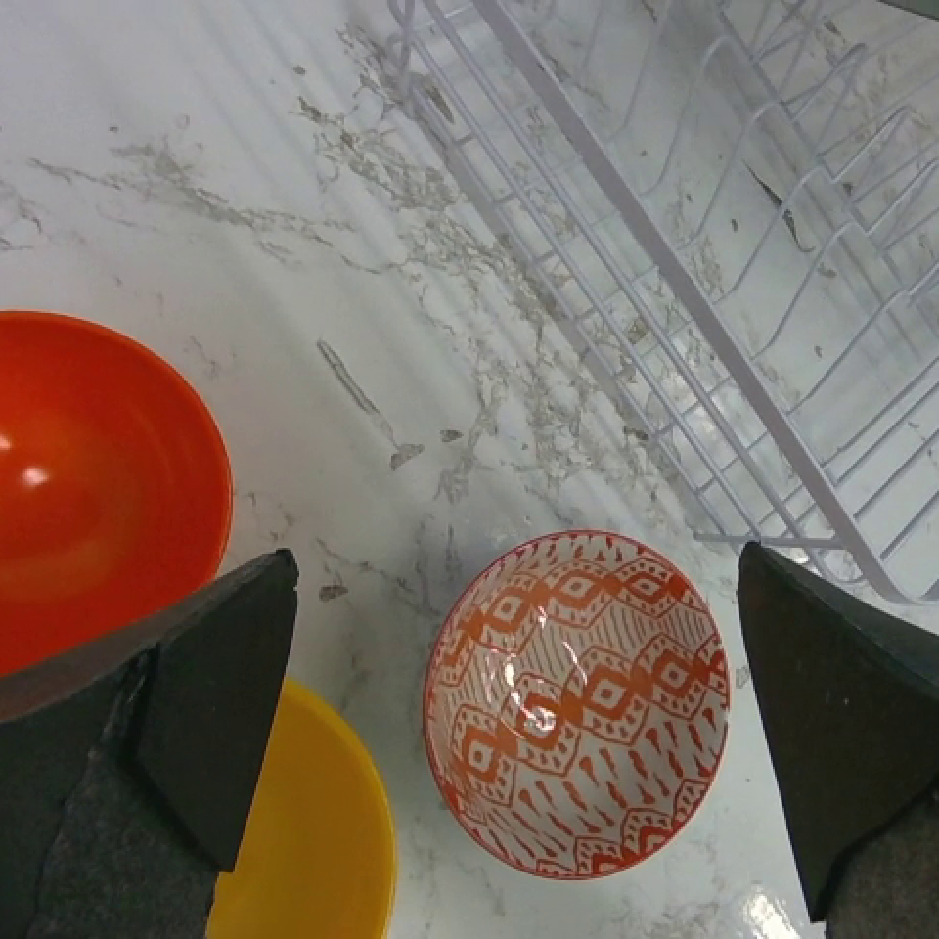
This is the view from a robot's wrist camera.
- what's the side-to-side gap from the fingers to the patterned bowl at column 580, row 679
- Should be 2.5 cm to the right.
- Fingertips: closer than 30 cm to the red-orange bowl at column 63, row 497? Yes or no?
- Yes.
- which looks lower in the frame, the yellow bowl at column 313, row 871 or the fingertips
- The yellow bowl at column 313, row 871 is lower in the frame.
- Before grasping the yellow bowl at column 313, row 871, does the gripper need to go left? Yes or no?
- Yes.
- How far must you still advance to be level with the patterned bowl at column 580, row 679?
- Still 5.4 cm.
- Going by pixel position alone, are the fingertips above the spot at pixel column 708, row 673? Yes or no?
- Yes.
